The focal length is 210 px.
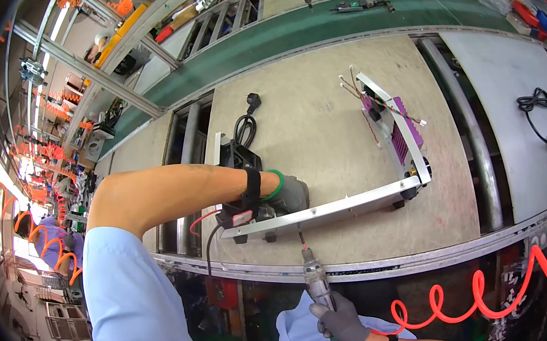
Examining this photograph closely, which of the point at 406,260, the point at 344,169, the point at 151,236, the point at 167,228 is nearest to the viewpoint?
the point at 406,260

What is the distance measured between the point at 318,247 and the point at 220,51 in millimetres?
902

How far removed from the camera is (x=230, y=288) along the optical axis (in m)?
0.850

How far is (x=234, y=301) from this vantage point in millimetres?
842

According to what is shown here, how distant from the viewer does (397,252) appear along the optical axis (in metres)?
0.333

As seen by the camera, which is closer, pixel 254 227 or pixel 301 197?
pixel 254 227

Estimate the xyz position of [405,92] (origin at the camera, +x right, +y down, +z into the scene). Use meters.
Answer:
(0.319, -0.196, 0.410)

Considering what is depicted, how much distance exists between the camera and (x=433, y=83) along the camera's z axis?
0.374m

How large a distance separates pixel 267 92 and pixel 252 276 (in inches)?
20.03

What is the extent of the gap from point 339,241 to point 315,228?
0.057 metres

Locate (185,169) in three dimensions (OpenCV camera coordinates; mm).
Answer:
(-106, -1, 237)

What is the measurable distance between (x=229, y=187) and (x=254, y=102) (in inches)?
14.21

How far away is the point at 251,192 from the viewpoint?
29.4cm

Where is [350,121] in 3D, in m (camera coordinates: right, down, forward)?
(0.177, -0.117, 0.458)

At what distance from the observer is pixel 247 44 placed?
0.755 metres

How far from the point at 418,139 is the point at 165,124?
92.2cm

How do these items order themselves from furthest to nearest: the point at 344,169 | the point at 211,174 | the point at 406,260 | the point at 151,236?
the point at 151,236 > the point at 344,169 > the point at 406,260 > the point at 211,174

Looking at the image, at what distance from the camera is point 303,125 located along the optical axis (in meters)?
0.512

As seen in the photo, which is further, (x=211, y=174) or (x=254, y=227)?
(x=254, y=227)

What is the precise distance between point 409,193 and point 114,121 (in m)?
1.795

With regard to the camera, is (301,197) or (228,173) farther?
(301,197)

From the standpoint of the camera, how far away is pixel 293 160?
49.6 cm

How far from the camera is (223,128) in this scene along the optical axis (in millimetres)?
630
